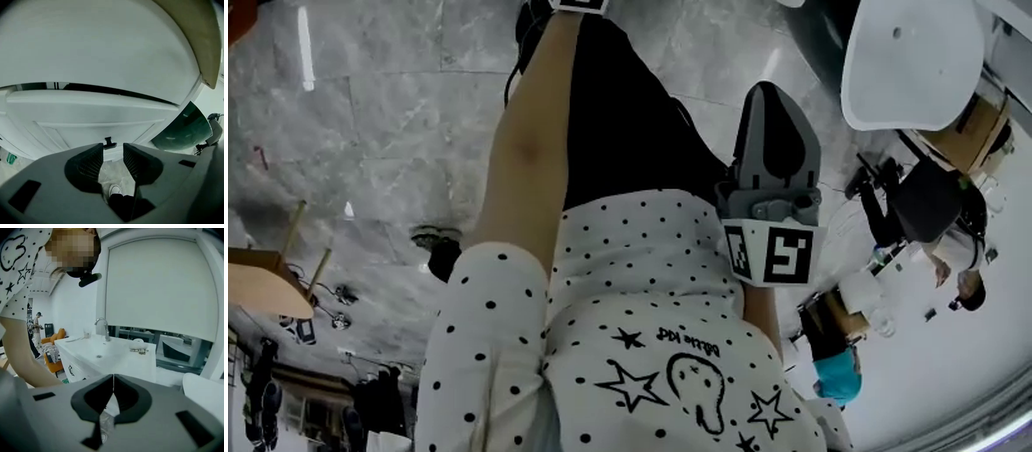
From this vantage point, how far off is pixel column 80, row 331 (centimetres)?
114.2

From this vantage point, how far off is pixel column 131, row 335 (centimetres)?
137.9

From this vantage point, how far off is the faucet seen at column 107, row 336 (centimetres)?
68.7

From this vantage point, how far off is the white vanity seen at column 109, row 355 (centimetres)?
49.5

